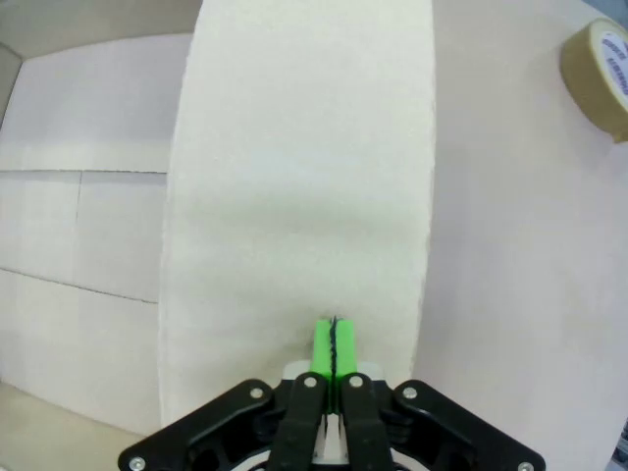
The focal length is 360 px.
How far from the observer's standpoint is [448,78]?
0.812 ft

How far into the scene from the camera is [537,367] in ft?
0.828

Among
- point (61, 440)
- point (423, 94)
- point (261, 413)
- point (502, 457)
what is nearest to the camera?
point (502, 457)

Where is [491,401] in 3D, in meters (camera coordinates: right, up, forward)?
(0.152, -0.136, 0.252)

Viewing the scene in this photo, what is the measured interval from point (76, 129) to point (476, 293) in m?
0.358

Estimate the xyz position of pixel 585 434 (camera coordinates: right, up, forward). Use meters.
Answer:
(0.296, -0.208, 0.256)

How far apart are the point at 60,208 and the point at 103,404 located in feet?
0.572

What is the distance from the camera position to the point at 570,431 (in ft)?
0.837

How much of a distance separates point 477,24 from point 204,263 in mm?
300

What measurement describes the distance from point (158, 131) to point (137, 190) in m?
0.048

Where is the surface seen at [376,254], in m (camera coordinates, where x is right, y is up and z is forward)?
(0.025, -0.004, 0.140)

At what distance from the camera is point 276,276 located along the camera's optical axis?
14.2 centimetres

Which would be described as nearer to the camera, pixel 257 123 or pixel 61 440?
pixel 257 123

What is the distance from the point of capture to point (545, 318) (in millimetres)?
252

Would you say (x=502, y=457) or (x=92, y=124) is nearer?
(x=502, y=457)

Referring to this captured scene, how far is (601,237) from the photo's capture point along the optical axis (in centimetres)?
25.1

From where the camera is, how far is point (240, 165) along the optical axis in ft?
0.466

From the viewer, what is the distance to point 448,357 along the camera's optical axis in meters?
0.251

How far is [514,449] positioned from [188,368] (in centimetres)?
13.2

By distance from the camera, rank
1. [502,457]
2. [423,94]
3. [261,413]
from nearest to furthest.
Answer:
[502,457]
[261,413]
[423,94]

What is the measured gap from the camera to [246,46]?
142mm

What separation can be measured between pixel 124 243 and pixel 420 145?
223 mm

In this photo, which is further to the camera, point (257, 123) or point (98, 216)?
point (98, 216)
